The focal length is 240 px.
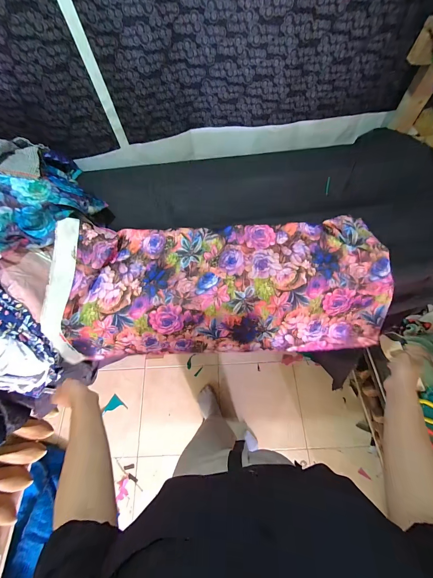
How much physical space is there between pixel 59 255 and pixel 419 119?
1.112 metres

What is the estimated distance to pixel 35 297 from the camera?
19.55 inches

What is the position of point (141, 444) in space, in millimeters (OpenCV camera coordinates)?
(-370, 769, 1195)

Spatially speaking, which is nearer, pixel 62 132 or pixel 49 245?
pixel 49 245

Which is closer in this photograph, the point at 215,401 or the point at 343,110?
the point at 343,110

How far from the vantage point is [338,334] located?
57.8 cm

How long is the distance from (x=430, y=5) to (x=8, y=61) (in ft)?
3.451

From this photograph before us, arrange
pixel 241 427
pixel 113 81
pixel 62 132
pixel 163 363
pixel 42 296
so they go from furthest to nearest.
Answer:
pixel 163 363 → pixel 241 427 → pixel 62 132 → pixel 113 81 → pixel 42 296

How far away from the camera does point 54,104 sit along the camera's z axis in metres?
0.675

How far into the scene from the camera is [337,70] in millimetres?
715

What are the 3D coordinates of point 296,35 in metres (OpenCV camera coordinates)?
(0.208, -0.657, 0.629)

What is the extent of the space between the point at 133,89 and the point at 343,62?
0.608 meters

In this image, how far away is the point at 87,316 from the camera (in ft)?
1.688

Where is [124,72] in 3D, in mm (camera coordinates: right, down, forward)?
(-248, -583, 652)

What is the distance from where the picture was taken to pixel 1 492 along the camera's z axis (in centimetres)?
89.6

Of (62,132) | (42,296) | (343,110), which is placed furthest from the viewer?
(343,110)

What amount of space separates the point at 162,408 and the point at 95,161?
1154 mm

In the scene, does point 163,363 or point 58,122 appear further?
point 163,363

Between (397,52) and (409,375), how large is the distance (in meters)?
0.870

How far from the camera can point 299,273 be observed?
51.5 centimetres

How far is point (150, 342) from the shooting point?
0.558m

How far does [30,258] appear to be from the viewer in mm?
492

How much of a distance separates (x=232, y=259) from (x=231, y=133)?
0.605 meters
